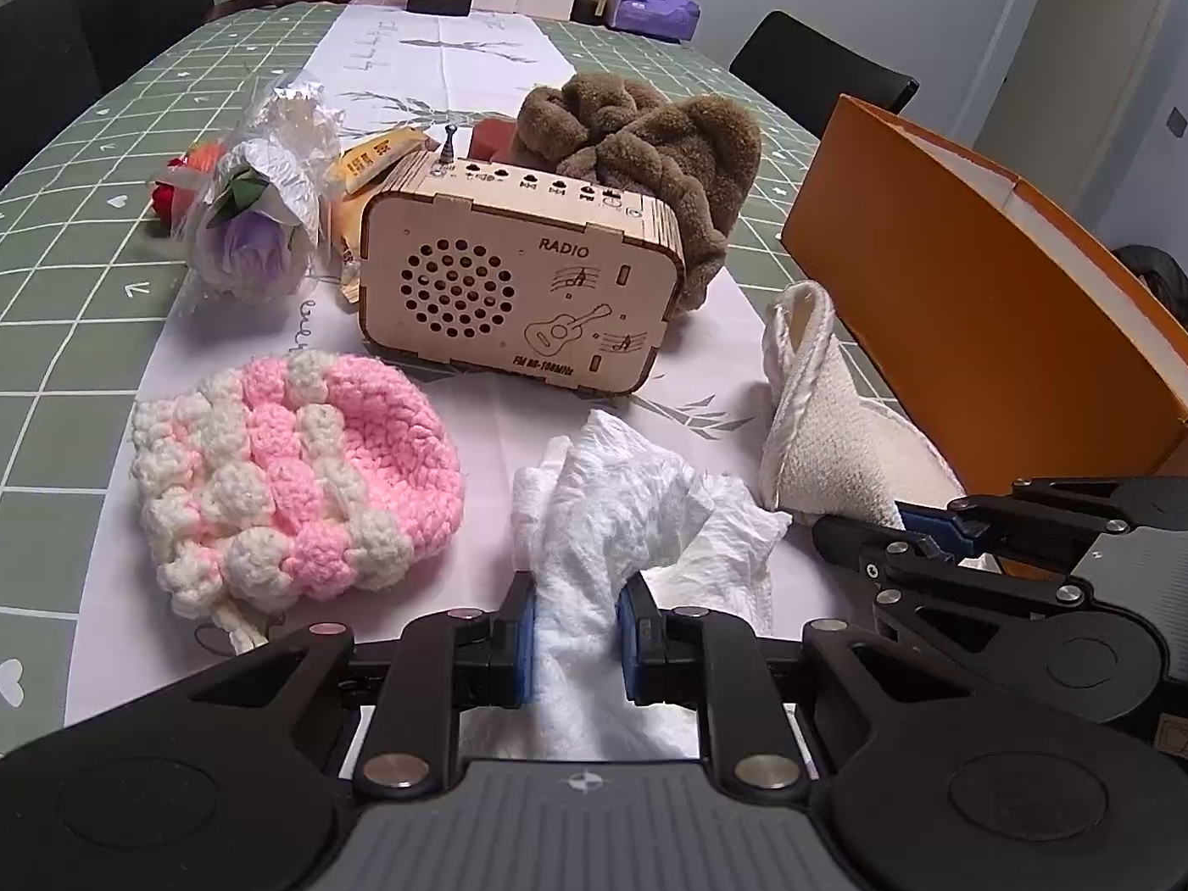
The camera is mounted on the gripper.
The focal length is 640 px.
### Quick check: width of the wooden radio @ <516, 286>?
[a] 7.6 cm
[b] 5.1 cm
[a]

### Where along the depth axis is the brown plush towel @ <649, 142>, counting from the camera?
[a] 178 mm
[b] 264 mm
[b]

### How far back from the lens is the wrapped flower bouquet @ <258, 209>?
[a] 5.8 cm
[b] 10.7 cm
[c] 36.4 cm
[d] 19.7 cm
[d]

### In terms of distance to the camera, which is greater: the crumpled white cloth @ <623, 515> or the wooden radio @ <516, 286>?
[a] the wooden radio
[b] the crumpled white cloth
[a]

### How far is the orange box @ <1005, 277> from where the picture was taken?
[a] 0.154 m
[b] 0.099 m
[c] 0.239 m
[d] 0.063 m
[c]

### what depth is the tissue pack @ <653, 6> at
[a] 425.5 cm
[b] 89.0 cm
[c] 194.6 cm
[b]

